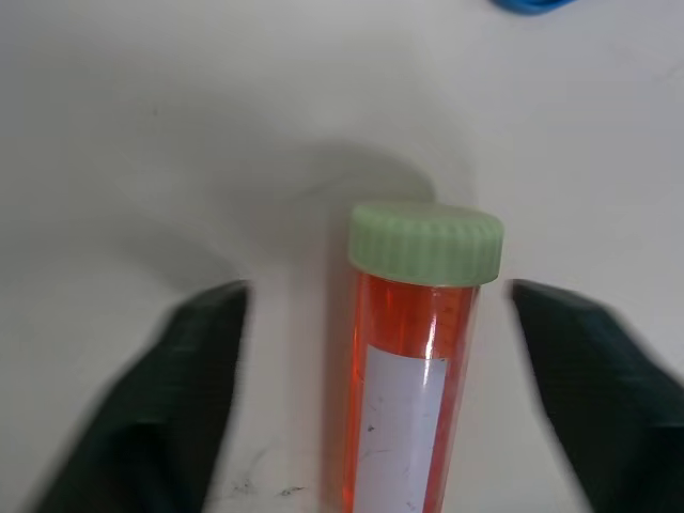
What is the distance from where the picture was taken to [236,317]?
0.294 feet

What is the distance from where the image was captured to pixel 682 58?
113 mm

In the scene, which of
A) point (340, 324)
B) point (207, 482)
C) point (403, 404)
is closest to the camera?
point (207, 482)

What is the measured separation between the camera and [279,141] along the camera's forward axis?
102 millimetres

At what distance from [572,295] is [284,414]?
0.083 m

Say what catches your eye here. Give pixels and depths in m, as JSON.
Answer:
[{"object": "red test tube", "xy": [412, 374], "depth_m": 0.094}]

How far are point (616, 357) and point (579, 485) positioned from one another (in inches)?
1.04

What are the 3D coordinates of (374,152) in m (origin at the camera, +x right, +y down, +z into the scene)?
(0.008, -0.027, 0.106)

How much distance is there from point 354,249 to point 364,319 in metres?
0.017

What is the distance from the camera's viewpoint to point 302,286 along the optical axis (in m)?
0.113

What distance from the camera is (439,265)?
0.086m

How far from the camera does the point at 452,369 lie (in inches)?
3.85

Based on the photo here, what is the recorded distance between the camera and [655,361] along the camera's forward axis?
65 mm

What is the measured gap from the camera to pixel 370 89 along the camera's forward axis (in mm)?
102

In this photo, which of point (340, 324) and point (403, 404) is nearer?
point (403, 404)

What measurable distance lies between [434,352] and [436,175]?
0.046 m

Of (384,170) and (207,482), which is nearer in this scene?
(207,482)

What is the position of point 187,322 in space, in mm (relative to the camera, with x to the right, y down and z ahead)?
(-27, 11, 74)
